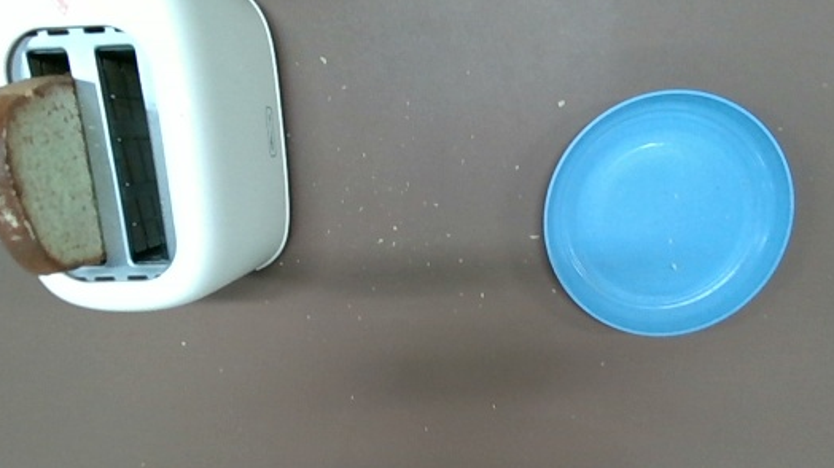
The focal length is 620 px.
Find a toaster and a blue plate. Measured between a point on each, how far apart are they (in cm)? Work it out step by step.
Toaster: at (164, 45), depth ≈ 35.2 cm
Blue plate: at (670, 204), depth ≈ 51.0 cm
Gap across the image ≈ 35.3 cm
Depth gap = 51.0 − 35.2 = 15.8 cm
Total distance = √(gap across the image² + depth gap²) = √(35.3² + 15.8²) = 38.7 cm
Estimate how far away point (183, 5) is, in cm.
35.8
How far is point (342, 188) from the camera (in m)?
0.528
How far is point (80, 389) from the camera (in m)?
0.595
